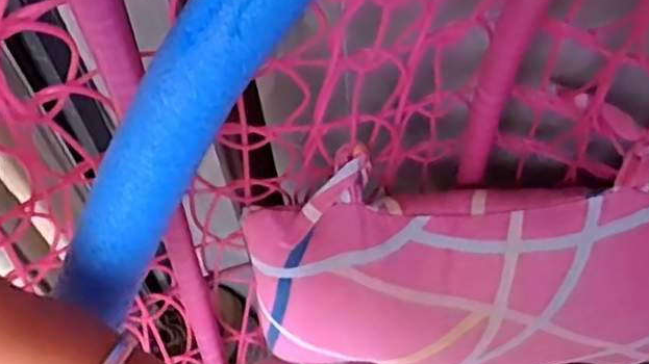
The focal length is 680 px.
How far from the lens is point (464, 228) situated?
1.527ft

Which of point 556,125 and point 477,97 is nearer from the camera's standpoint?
point 477,97

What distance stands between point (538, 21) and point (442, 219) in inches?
6.57

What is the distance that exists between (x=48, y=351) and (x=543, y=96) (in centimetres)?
31.8

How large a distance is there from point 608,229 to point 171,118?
0.999ft

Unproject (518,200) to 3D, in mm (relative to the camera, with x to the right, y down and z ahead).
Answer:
(134, 13, 464)

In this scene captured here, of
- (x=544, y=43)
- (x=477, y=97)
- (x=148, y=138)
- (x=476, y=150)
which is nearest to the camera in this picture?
(x=148, y=138)

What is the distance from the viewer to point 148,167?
28.0 centimetres

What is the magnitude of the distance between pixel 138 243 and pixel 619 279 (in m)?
0.335

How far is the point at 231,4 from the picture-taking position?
0.813 feet

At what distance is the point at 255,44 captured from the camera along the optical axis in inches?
10.11

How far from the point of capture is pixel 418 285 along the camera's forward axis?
1.583 feet

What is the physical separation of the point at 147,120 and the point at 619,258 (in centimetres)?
33.8

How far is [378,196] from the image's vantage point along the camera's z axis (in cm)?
53.7

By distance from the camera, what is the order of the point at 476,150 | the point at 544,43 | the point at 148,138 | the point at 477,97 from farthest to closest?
the point at 476,150 > the point at 477,97 > the point at 544,43 > the point at 148,138

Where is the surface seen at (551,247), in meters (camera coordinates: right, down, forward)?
(0.156, 0.045, 0.460)

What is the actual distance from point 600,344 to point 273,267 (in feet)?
0.816

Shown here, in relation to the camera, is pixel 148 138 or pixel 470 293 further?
pixel 470 293

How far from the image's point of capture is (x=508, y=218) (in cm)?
46.0

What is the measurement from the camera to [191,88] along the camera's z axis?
263 millimetres

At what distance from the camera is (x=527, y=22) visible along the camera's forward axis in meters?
0.341

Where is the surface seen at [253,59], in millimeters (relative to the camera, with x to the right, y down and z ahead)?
(-27, -47, 262)

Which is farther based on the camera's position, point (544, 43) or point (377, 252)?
point (377, 252)
